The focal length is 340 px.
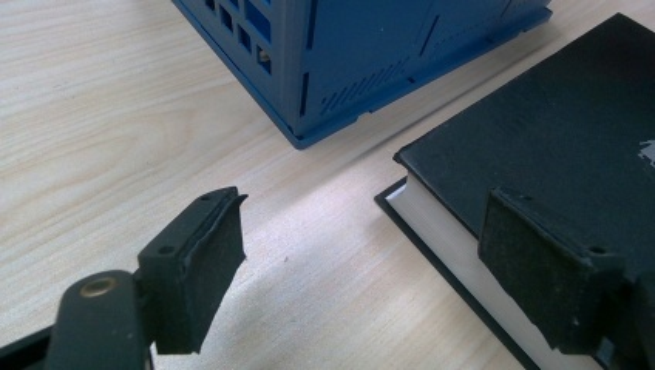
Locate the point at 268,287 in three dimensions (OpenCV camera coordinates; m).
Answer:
(-0.024, 0.041, 0.135)

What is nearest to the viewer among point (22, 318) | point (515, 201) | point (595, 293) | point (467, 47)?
point (595, 293)

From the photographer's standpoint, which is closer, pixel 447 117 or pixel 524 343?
pixel 524 343

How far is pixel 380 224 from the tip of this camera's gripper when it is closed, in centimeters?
4.6

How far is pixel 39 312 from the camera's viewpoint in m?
0.119

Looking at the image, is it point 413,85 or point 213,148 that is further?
point 413,85

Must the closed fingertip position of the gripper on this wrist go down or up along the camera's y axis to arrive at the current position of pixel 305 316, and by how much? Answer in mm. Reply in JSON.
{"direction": "down", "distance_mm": 44}

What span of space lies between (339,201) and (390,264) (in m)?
0.037

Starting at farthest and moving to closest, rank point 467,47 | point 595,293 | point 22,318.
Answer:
point 467,47, point 22,318, point 595,293

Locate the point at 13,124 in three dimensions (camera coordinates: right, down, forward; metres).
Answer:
(-0.146, -0.028, 0.154)

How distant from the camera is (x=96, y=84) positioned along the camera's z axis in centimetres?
17.3

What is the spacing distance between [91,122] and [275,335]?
5.23 inches

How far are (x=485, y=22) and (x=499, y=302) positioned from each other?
174 mm

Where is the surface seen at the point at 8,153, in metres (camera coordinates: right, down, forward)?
(-0.141, -0.014, 0.147)

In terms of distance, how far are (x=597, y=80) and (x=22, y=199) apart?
0.906ft

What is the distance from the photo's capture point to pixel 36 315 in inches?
4.67

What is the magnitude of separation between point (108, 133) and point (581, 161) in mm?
215

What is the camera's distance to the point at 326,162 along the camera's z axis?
6.66 inches

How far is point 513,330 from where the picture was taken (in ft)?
0.430

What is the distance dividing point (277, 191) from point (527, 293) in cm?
10.8

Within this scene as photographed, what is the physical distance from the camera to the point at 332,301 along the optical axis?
13.5cm

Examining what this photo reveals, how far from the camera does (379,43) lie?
151 millimetres

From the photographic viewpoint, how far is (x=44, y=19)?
190mm

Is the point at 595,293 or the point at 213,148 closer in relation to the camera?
the point at 595,293

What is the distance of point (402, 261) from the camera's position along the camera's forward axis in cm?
14.8

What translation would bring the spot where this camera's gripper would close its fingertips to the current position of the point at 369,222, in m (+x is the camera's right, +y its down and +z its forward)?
(0.010, 0.010, 0.042)

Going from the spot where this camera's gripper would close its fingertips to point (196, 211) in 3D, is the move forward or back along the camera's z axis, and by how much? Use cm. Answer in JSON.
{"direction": "back", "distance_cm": 3.4}
